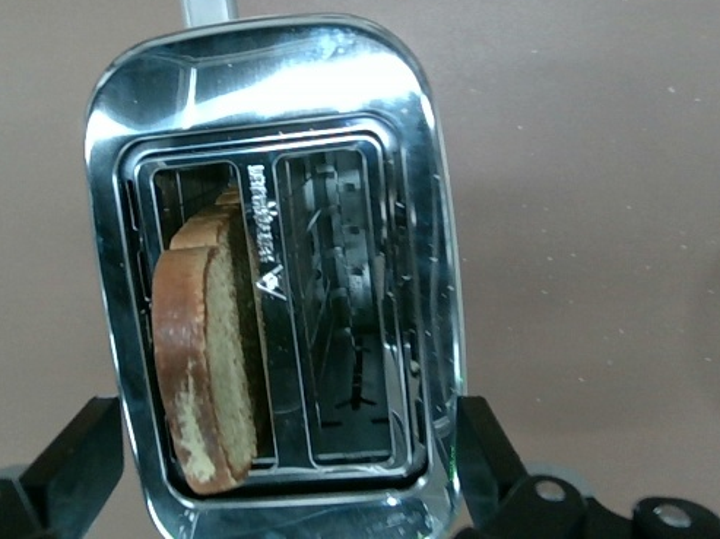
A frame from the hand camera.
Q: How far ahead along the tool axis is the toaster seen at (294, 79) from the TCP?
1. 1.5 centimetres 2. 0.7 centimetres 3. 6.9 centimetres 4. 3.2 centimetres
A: 3. 6.9 centimetres
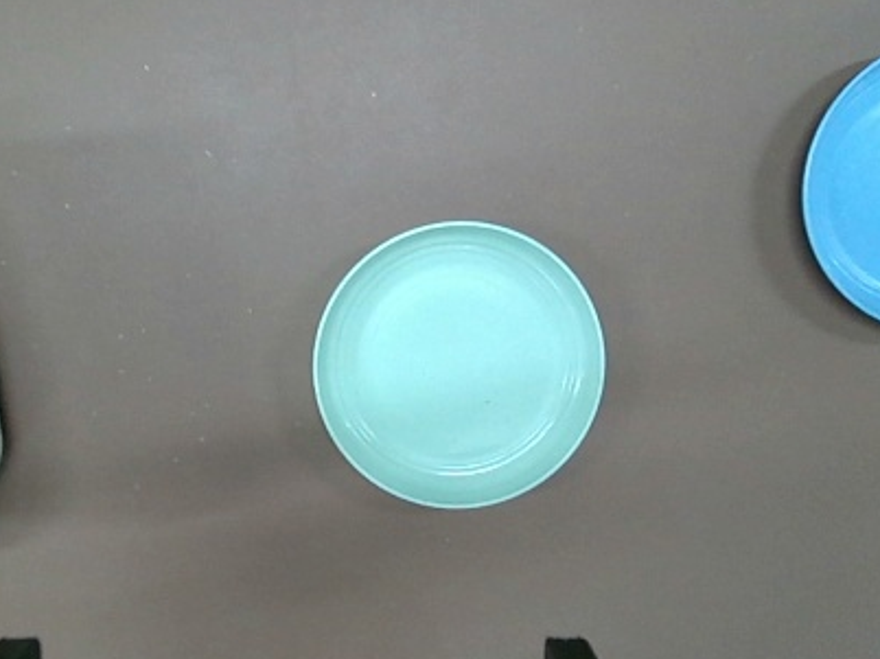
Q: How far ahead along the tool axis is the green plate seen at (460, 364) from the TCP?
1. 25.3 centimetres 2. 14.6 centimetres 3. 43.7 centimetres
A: 3. 43.7 centimetres
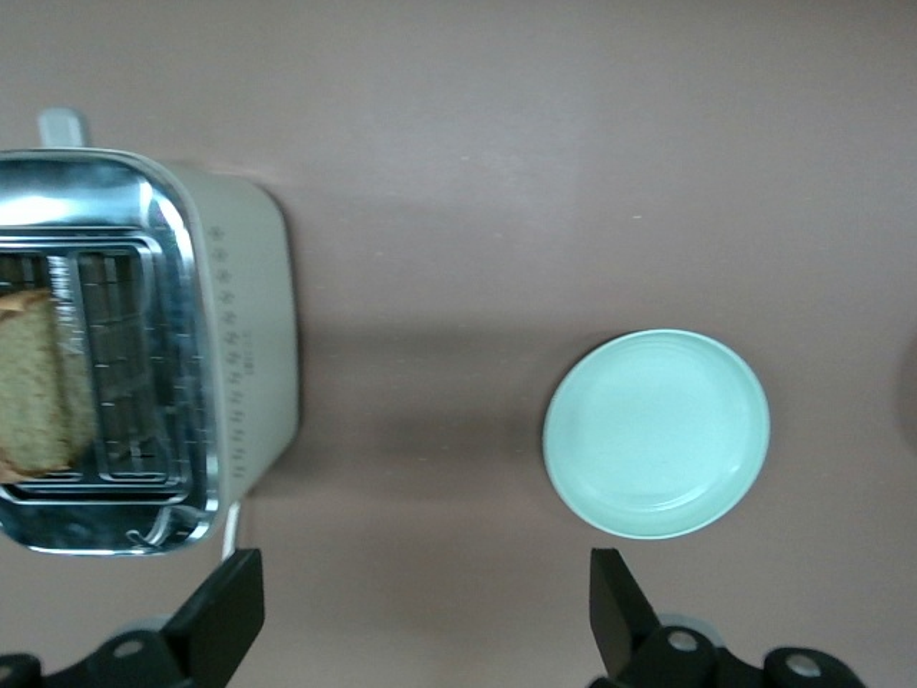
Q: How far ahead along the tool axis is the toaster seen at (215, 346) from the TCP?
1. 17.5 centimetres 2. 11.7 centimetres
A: 1. 17.5 centimetres
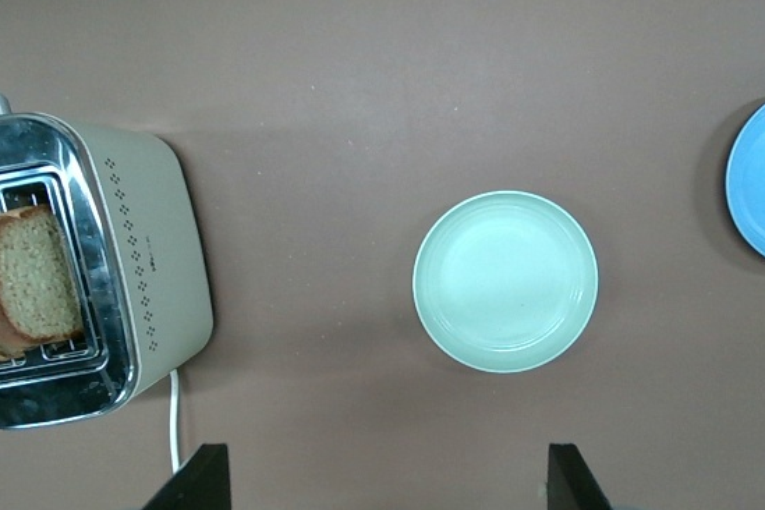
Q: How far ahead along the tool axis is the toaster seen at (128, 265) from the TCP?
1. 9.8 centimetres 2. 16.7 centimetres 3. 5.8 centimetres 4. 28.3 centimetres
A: 4. 28.3 centimetres
